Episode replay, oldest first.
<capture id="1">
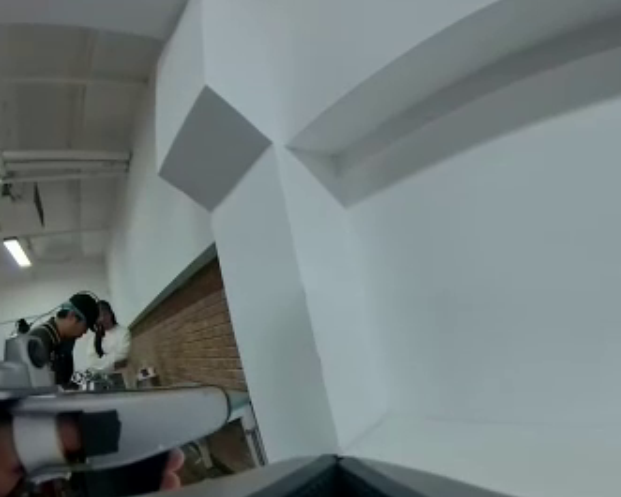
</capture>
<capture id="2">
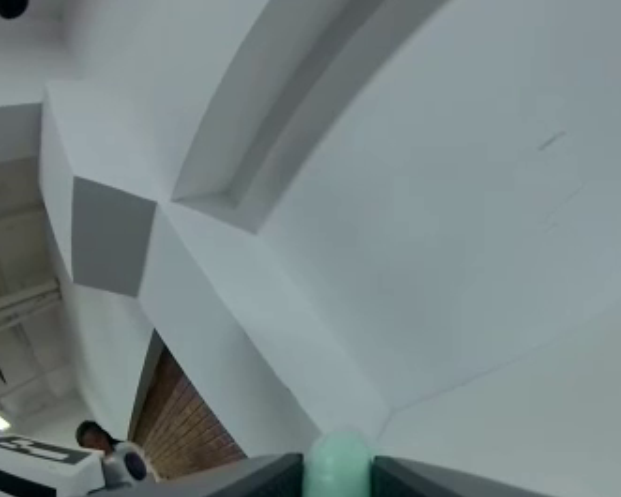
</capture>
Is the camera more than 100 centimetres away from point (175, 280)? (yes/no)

no

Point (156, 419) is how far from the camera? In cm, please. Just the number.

179.1

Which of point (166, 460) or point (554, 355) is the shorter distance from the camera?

point (554, 355)

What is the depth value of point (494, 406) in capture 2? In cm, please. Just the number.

34.3

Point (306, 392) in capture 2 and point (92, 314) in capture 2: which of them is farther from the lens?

point (92, 314) in capture 2

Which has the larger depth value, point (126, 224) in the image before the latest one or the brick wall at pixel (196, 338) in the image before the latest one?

point (126, 224) in the image before the latest one

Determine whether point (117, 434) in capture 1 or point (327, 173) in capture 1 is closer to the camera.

point (117, 434) in capture 1

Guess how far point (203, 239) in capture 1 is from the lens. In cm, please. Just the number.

117.7

